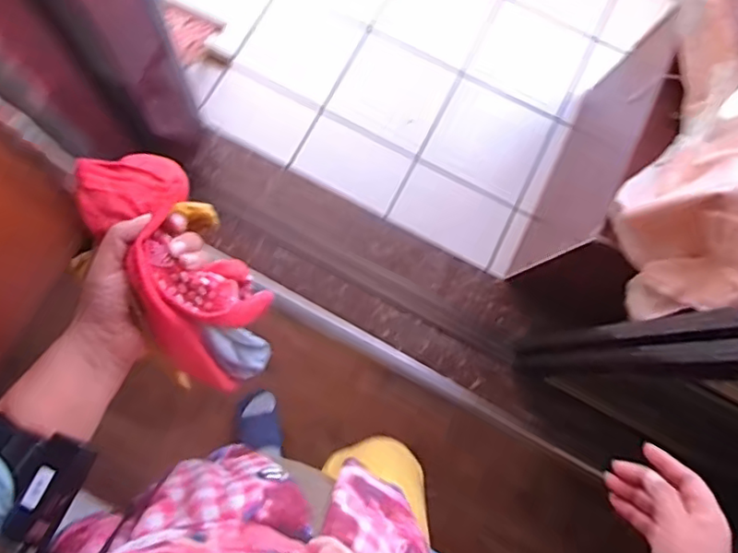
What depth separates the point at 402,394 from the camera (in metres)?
1.516

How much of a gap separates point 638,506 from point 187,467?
43.8 cm

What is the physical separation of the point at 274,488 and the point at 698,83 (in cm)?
106.4

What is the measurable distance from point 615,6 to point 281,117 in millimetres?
1128

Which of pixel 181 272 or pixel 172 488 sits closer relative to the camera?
pixel 181 272

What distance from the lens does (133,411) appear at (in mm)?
1224

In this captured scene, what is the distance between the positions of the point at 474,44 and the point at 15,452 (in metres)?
1.719

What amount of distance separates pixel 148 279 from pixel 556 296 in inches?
46.74

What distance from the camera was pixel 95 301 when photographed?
0.450 meters

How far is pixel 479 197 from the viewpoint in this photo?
5.480ft

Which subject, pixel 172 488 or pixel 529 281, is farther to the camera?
pixel 529 281

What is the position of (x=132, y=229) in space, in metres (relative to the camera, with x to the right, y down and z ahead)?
(-0.195, -0.039, 0.450)

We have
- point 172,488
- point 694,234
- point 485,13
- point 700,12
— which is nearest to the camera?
point 172,488

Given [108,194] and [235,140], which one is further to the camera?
[235,140]

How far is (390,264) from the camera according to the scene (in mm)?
1571

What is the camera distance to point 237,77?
1.645 m

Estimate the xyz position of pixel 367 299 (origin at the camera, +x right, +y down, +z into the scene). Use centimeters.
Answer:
(-1.0, 5.3, 156.2)

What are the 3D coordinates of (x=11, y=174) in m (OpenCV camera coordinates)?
(-0.541, -0.154, 0.806)

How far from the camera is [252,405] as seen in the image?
4.810ft

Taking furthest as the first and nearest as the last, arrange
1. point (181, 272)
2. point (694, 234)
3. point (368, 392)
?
1. point (368, 392)
2. point (694, 234)
3. point (181, 272)

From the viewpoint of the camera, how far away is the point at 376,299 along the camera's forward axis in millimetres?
1552

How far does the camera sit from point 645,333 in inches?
39.18

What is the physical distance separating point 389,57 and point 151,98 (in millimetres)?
831
